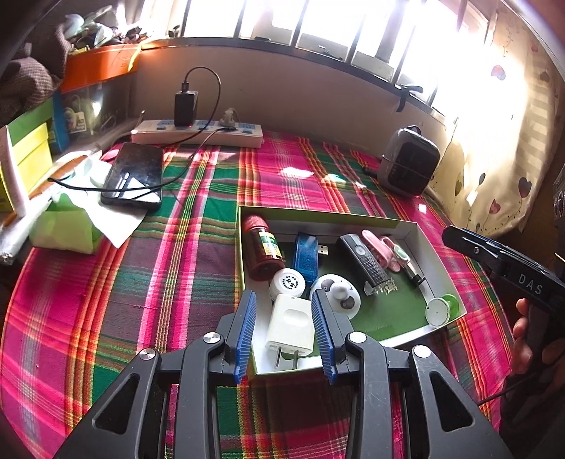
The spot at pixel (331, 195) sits 31.7 centimetres from the camera.
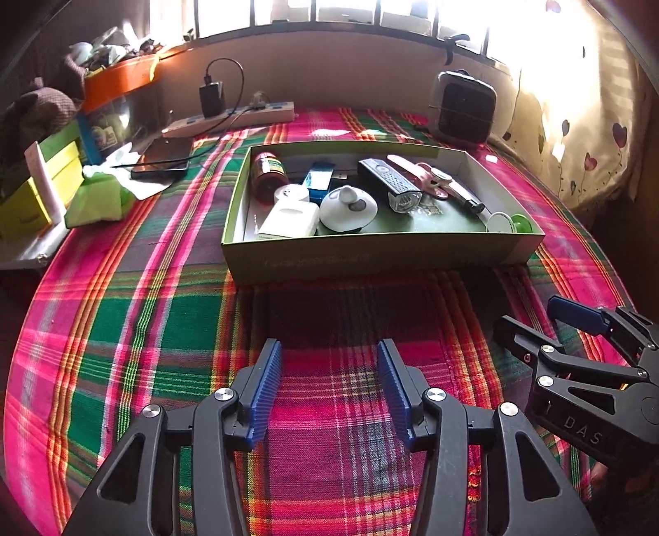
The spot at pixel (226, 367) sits 11.9 centimetres from the camera.
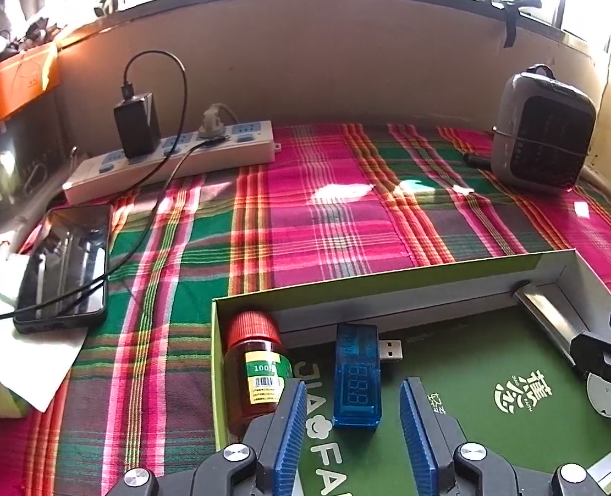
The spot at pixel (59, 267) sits 21.2 centimetres from the camera.
